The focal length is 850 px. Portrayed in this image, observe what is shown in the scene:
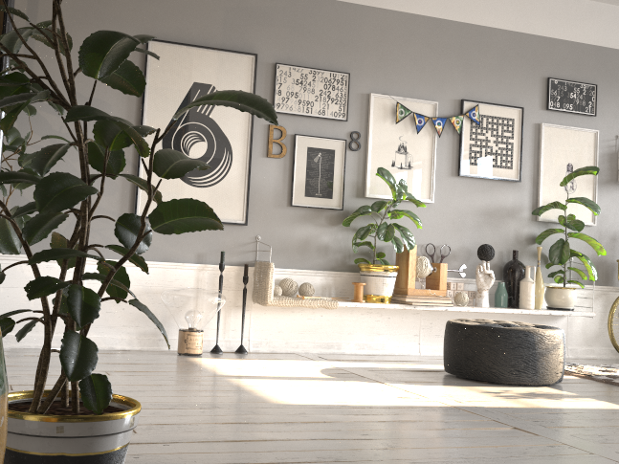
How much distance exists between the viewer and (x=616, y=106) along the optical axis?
732 cm

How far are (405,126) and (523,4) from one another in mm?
1548

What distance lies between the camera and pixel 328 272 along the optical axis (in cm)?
623

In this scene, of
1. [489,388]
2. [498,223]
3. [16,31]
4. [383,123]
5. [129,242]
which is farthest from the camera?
[498,223]

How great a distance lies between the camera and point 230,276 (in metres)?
5.95

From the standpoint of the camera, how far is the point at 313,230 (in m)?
6.21

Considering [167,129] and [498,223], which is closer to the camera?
[167,129]

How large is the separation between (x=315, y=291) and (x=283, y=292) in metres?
0.31

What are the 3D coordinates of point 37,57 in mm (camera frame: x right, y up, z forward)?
(-648, 415, 1972)

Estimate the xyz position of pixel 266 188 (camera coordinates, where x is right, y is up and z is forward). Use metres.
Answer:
(-0.31, 0.31, 6.07)

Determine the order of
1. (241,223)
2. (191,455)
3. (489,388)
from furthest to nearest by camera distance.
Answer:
(241,223) → (489,388) → (191,455)

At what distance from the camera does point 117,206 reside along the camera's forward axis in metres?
5.65

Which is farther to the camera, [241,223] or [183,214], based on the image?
[241,223]

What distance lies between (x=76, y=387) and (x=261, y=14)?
14.8 feet

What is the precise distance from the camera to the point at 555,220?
23.1ft

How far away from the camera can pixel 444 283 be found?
6.33 metres

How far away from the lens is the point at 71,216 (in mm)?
5529

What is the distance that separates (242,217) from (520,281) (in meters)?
2.25

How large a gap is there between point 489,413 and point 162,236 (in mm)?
2655

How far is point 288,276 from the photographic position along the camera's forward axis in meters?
6.13

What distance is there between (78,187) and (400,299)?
180 inches

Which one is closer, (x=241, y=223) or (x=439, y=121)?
(x=241, y=223)

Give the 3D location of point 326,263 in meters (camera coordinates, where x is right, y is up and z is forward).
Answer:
(0.12, -0.23, 6.25)
